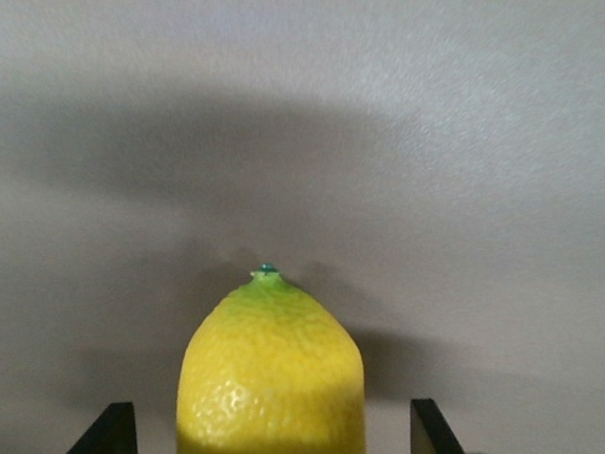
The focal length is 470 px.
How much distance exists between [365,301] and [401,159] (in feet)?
0.169

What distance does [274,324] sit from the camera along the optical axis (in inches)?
5.15

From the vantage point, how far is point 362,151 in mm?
157

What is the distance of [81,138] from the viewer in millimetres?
160

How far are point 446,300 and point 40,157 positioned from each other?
151 mm

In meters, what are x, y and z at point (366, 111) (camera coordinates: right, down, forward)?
(0.021, -0.038, 0.154)

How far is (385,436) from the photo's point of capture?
0.179 meters

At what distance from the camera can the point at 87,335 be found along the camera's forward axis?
0.176 metres

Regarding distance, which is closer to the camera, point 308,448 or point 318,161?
point 308,448

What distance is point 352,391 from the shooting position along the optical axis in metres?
0.129

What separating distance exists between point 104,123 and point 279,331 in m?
0.093

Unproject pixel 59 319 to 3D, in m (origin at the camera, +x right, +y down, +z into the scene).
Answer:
(-0.091, 0.035, 0.175)

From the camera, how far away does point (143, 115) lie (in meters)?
0.158

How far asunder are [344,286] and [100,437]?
8.9 centimetres

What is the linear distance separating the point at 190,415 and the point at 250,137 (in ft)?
0.290

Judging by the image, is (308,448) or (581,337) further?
(581,337)

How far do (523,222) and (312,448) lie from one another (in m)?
0.103

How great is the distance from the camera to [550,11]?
145 mm

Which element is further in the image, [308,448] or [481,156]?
[481,156]

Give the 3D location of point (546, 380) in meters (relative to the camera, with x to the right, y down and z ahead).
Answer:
(0.091, 0.057, 0.172)

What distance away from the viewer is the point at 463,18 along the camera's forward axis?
147 mm
